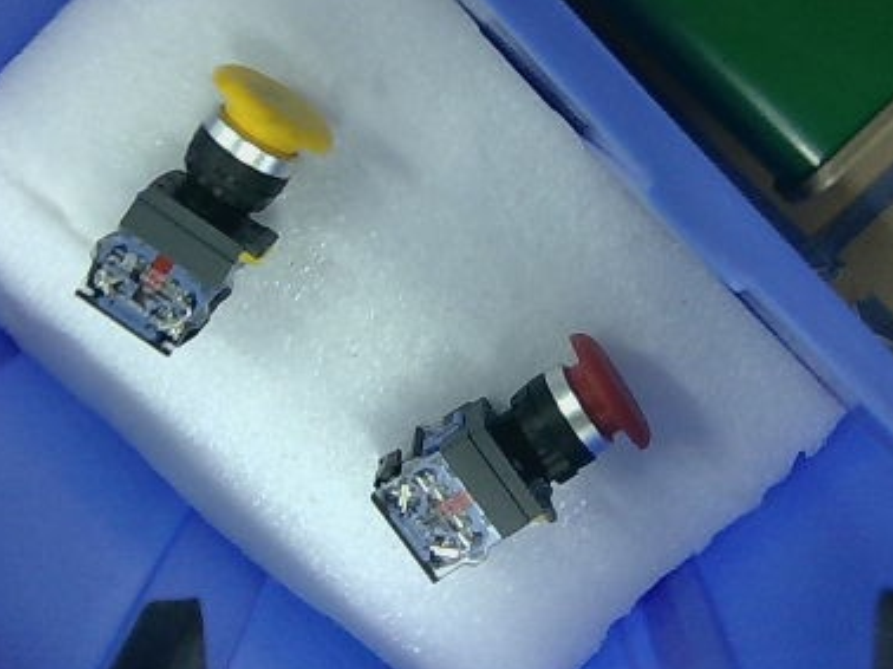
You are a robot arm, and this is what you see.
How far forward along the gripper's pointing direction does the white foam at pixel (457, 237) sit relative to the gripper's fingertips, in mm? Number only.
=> 147
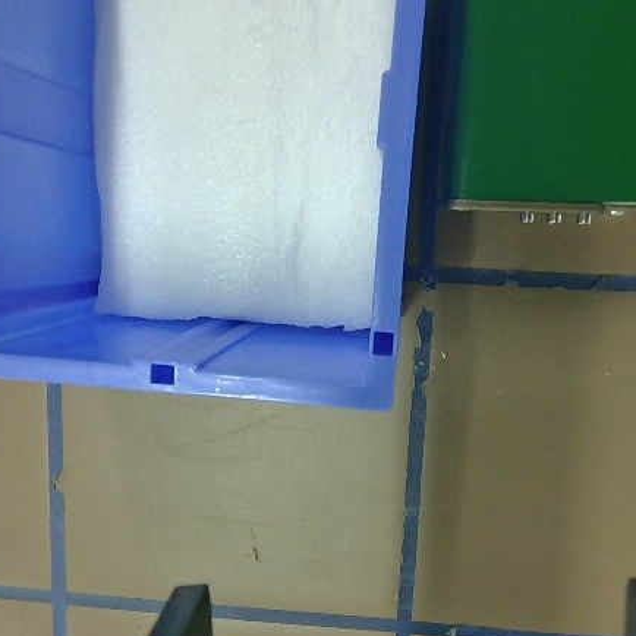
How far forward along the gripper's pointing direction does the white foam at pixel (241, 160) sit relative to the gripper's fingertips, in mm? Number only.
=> 249
